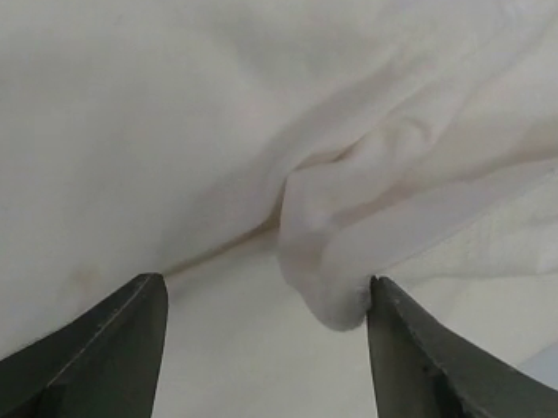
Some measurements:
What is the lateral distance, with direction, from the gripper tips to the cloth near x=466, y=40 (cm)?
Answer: 6.5 cm to the right
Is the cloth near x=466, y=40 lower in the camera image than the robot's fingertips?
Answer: No
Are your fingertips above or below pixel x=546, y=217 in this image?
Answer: Below
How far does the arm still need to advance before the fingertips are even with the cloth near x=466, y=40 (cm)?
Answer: Around 9.1 cm
